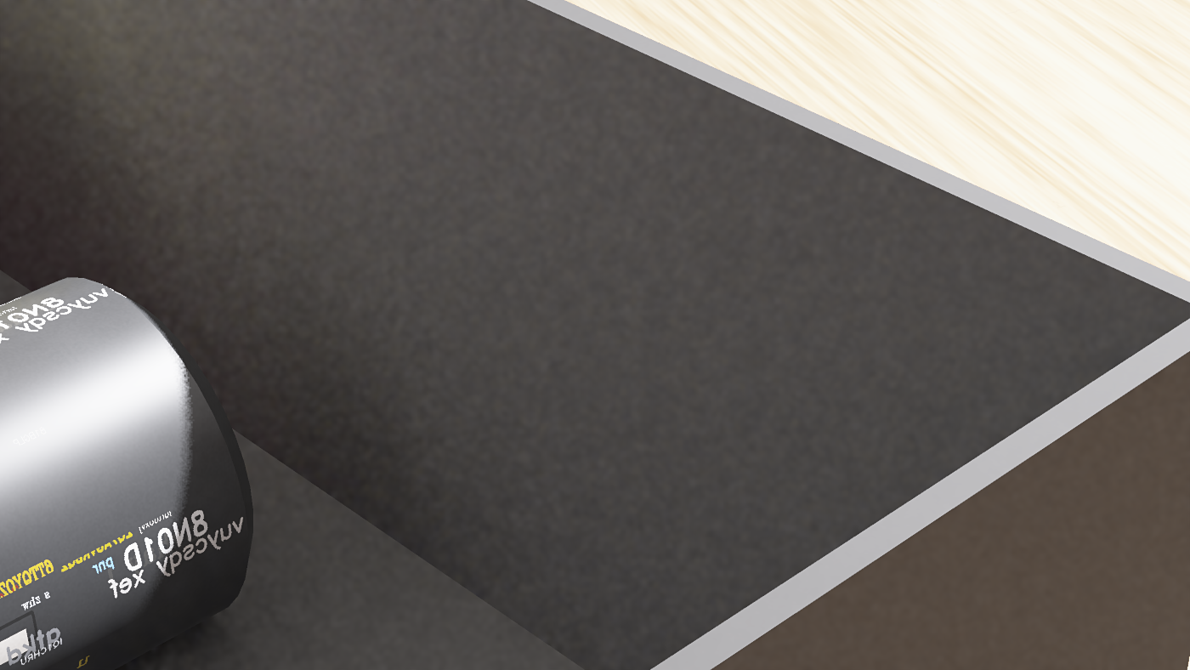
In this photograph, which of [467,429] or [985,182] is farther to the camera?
[985,182]

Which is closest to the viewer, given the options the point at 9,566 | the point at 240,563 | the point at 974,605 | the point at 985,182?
the point at 974,605

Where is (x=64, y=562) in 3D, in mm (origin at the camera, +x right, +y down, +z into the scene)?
(-112, 48, 516)

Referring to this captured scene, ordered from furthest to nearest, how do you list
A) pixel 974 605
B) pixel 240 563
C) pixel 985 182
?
pixel 985 182, pixel 240 563, pixel 974 605

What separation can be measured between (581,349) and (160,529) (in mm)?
100

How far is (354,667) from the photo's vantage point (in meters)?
0.58

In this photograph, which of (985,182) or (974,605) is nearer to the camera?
(974,605)

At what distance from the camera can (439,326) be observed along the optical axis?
1.850 ft

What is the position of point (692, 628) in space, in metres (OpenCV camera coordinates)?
(0.021, 0.065, 0.537)

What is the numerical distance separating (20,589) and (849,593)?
231 millimetres

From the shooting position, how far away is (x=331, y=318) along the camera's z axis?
597 millimetres

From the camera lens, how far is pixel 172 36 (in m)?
0.60

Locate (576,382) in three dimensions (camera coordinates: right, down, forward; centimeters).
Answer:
(-0.4, 1.0, 53.3)

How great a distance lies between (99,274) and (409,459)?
13.3 cm

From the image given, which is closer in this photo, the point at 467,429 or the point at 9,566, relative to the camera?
the point at 9,566

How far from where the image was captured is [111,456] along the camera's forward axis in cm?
52.5

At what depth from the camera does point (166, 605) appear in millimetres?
542

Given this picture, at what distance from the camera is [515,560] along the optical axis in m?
0.58

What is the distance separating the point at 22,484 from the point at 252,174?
4.62 inches

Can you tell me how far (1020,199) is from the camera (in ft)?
2.52

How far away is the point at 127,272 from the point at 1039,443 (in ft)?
1.18

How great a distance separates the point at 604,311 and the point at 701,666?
199 mm

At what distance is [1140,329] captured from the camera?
0.41 meters
